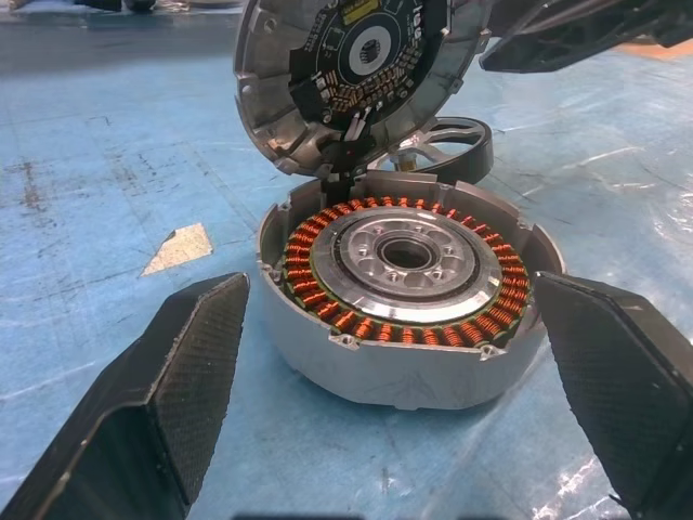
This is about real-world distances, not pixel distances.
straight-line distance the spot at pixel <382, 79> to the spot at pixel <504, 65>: 8.3 centimeters
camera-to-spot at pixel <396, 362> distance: 10.3 centimeters
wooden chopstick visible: 0
